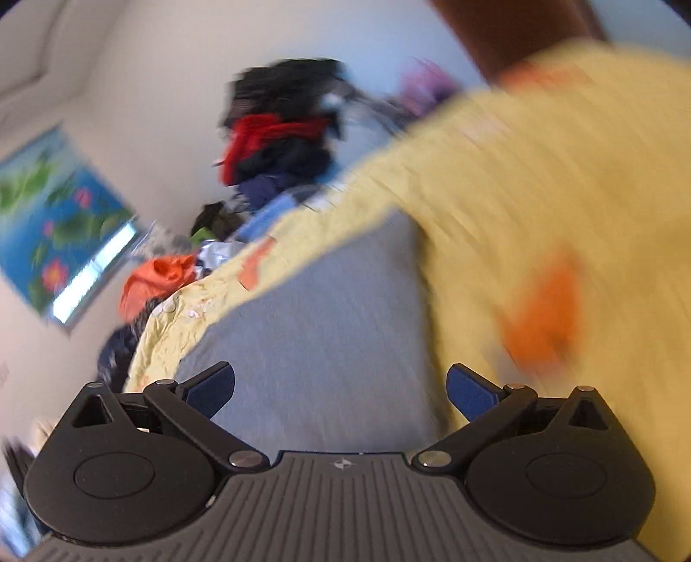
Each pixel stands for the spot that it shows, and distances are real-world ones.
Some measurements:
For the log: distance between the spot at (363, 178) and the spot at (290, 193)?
39.5 cm
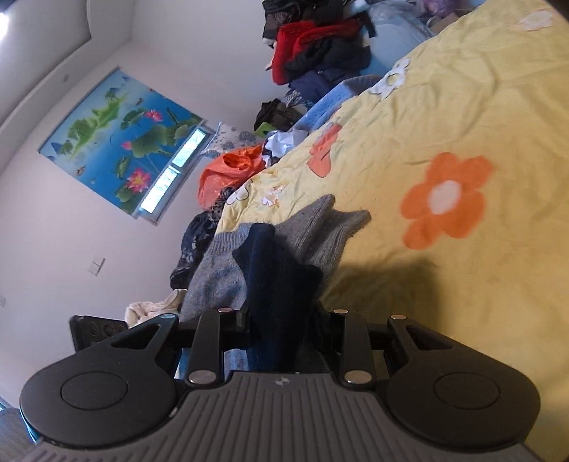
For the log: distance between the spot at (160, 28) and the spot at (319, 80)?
213.4 cm
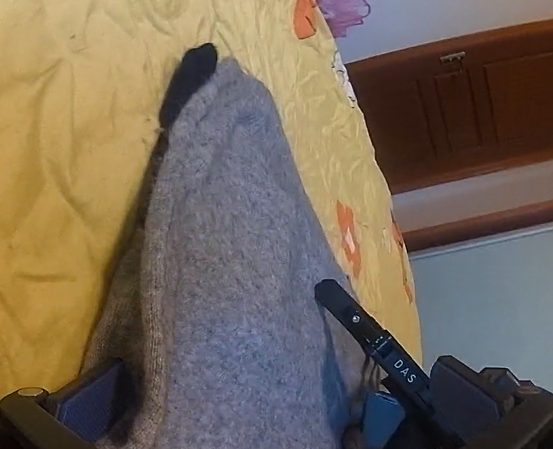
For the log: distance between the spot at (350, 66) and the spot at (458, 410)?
245.8 cm
